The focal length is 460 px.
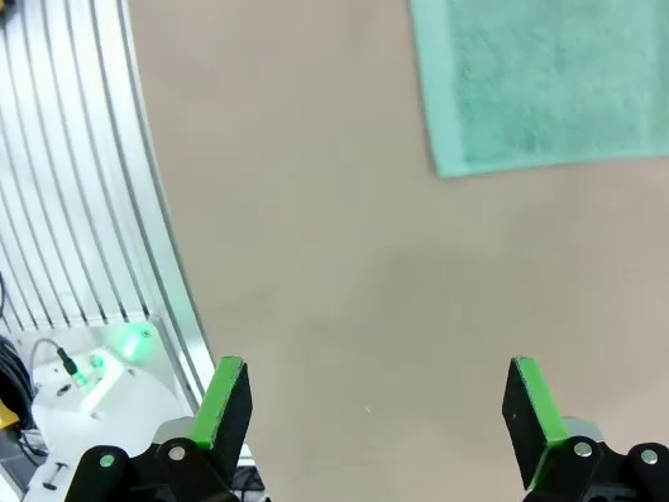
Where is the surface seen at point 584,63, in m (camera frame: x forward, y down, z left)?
(0.223, -0.110, -0.144)

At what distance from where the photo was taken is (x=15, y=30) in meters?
0.353

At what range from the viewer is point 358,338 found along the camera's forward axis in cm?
30.4

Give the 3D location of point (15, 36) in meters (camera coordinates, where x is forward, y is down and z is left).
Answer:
(0.355, -0.221, 0.335)

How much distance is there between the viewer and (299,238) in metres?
0.277

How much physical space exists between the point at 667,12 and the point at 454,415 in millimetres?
324

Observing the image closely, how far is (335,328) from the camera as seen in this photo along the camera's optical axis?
0.989 feet

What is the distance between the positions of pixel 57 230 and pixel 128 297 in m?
0.110

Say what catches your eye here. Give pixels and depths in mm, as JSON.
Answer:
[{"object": "green towel", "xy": [588, 48], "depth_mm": 219}]

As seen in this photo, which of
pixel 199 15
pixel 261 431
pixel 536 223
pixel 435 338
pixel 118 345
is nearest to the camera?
pixel 199 15

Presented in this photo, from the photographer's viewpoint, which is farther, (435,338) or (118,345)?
(118,345)

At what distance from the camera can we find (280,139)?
25.4cm

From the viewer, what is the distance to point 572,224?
263mm

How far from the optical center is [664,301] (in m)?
0.281

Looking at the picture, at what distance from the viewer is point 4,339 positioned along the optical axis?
0.504 m

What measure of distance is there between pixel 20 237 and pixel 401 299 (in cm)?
43.7

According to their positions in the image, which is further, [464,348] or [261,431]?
[261,431]

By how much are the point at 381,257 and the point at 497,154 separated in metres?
0.093
